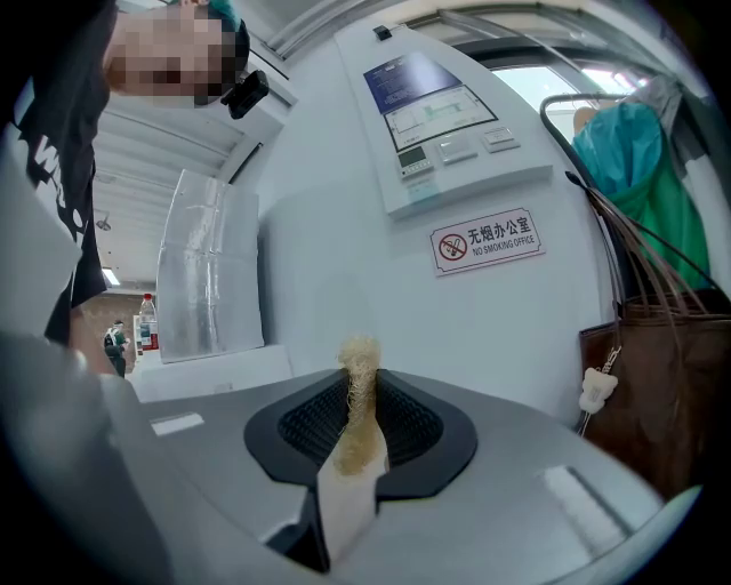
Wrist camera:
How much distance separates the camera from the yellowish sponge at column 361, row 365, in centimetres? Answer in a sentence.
The distance from the camera to the yellowish sponge at column 361, row 365 is 10 centimetres.
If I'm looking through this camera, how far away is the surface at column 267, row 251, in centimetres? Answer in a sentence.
The distance between the lens and the surface at column 267, row 251 is 72 centimetres.
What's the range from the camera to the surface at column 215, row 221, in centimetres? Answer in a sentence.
The camera sees the surface at column 215, row 221 at a depth of 49 centimetres.
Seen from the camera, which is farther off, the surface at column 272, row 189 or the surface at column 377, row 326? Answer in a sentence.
Given the surface at column 272, row 189 and the surface at column 377, row 326, the farther one from the lens is the surface at column 272, row 189.
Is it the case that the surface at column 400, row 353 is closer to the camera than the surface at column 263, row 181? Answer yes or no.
yes
